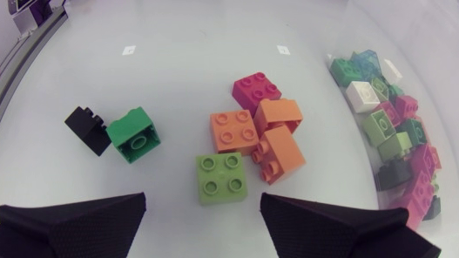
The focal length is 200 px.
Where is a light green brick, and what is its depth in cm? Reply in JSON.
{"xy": [220, 175], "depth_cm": 12.9}
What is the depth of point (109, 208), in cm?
6.5
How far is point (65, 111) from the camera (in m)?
0.178
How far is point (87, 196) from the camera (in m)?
0.139
